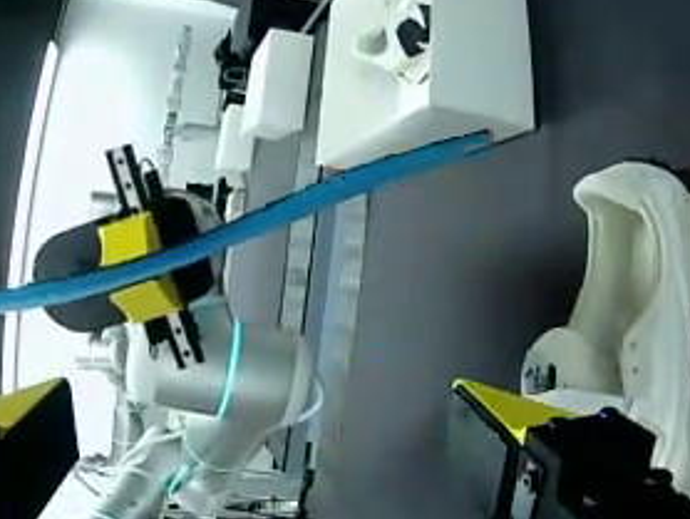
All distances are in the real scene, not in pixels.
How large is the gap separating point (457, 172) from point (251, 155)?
1938mm

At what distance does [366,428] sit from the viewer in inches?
34.99

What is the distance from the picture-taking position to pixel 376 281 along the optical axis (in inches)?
36.64

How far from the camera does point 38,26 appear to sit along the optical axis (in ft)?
13.20

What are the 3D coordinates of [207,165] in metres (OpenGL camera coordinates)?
(-1.136, 0.778, -4.163)

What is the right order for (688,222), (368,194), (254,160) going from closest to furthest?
(688,222), (368,194), (254,160)

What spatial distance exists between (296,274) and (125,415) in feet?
3.04

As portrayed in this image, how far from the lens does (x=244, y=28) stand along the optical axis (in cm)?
333.1

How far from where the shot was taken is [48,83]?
13.553 ft

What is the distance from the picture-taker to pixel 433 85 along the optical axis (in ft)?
1.61

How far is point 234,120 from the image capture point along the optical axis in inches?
100.29

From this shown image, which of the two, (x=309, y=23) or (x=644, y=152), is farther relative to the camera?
(x=309, y=23)

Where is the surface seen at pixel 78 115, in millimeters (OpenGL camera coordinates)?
(-2486, 1327, -4292)

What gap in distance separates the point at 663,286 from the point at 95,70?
5093mm

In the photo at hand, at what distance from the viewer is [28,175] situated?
13.523 feet

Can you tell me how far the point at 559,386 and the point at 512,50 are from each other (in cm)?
38.4

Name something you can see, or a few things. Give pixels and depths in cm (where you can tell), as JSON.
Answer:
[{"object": "shoe", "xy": [649, 296]}, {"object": "insole", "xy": [291, 207]}, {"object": "white box", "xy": [462, 48], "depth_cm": 50.4}]

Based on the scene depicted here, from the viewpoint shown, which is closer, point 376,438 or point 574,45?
point 574,45
